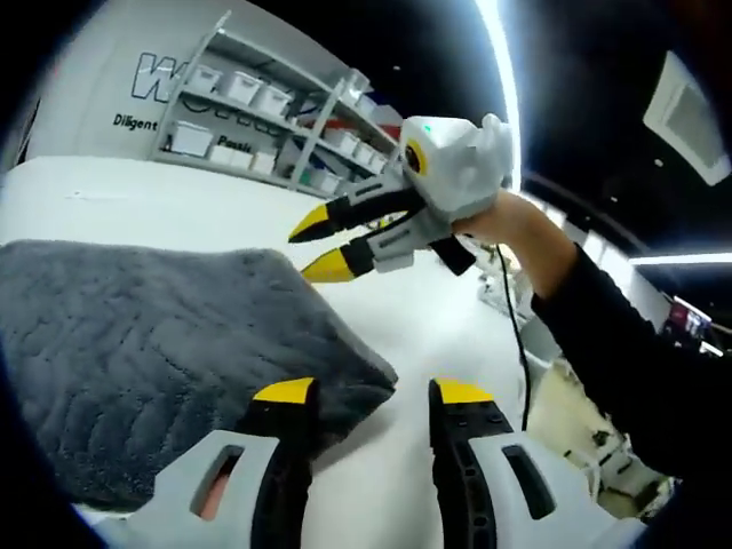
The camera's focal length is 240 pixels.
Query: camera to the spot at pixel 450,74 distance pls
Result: 2.14 m
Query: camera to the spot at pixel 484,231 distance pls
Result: 0.20 m
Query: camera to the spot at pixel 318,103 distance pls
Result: 2.49 m
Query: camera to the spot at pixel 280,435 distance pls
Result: 0.07 m
